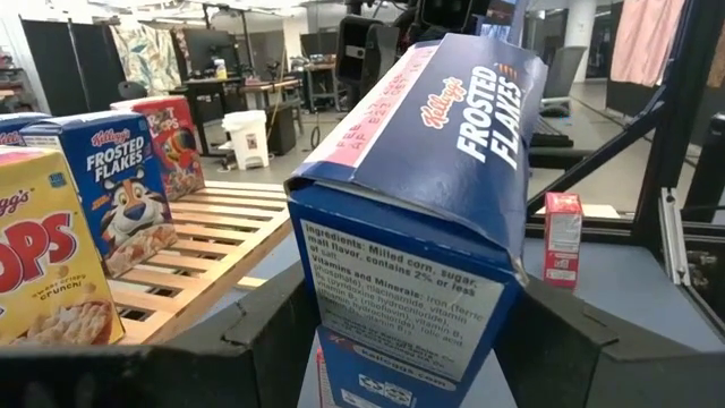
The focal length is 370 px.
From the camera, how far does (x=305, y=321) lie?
88 millimetres

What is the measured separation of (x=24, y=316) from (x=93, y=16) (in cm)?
598.7

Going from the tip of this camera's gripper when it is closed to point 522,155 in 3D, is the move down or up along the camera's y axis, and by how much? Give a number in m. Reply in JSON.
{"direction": "up", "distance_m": 0.031}

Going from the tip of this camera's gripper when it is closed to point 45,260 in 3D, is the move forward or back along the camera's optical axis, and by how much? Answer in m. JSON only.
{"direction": "forward", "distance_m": 0.075}

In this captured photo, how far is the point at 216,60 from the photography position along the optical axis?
14.064 ft

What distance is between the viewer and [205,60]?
4302mm

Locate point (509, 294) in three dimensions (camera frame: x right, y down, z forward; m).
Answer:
(0.025, 0.015, 0.065)

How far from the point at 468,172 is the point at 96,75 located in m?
6.009

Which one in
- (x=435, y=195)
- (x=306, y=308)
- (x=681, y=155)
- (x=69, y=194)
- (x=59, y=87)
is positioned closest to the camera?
(x=435, y=195)

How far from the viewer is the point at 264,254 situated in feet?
1.163

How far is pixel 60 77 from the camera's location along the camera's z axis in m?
4.401

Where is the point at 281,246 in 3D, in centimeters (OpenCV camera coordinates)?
(-15.7, 7.2, 68.7)

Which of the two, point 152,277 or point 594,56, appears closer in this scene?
point 152,277

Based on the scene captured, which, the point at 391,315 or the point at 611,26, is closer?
the point at 391,315

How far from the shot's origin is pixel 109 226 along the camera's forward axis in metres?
0.288

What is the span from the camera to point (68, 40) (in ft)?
14.355

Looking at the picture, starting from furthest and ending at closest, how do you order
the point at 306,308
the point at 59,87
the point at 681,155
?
the point at 59,87 > the point at 681,155 > the point at 306,308

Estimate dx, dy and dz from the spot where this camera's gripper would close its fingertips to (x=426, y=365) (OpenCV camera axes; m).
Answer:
(0.004, 0.018, -0.022)

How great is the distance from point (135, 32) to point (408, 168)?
583.9 centimetres

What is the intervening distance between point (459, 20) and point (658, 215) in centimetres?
50.2

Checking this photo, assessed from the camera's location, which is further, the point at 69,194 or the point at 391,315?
the point at 69,194

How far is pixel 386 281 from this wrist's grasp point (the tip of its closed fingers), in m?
0.037

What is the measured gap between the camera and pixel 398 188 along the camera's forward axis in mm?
66

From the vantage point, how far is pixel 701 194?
1.172 metres

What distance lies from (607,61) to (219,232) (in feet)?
20.076

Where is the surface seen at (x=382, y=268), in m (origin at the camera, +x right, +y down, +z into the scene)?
(0.003, 0.012, 0.072)

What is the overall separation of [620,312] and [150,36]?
5.673m
